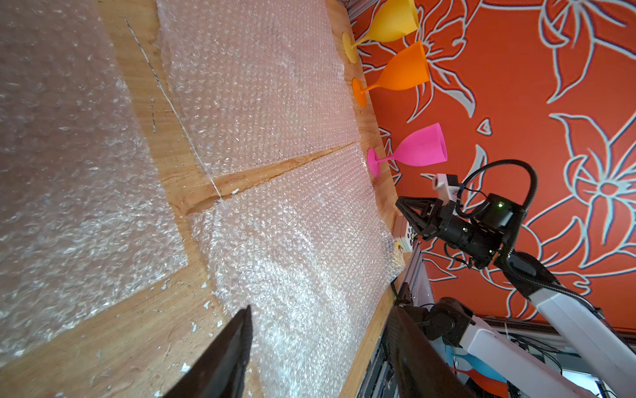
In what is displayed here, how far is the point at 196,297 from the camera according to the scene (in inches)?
7.96

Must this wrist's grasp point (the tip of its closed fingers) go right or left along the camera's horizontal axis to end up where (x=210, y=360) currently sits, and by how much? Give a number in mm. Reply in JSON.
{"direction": "left", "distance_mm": 33}

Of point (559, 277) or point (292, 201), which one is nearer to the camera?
point (292, 201)

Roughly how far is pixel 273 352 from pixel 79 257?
19.9 cm

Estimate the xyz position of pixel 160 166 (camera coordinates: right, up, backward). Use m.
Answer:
(-0.142, 0.022, -0.198)

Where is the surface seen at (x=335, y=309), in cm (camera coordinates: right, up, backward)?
(2.3, -17.3, -35.5)

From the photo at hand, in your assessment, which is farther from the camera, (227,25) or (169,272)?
(227,25)

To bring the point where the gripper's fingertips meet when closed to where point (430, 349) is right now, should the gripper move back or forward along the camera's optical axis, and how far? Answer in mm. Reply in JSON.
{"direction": "back", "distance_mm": 24}

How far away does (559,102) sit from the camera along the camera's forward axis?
519 mm

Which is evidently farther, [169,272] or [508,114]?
[508,114]

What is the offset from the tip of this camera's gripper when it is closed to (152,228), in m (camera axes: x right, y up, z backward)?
(-0.141, 0.023, -0.090)

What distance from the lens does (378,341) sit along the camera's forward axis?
0.452 meters

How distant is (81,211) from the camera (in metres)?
0.155

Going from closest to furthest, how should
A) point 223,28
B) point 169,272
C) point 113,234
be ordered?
1. point 113,234
2. point 169,272
3. point 223,28

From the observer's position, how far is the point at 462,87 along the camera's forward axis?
0.615 meters

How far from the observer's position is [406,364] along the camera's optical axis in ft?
0.256

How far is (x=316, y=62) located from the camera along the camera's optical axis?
0.443 m

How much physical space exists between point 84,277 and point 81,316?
23mm

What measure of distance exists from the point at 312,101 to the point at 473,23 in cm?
50.0

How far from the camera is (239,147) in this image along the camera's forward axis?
0.266 metres

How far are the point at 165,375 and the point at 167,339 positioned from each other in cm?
2.4

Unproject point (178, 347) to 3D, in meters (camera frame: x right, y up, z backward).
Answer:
(-0.118, -0.120, -0.185)

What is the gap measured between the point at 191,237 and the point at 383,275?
1.390 feet

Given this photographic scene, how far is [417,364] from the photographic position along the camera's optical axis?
0.070m

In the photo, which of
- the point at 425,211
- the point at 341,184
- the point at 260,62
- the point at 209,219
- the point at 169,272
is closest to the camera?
the point at 169,272

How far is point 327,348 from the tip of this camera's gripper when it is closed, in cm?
28.1

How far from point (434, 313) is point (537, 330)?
43.9 centimetres
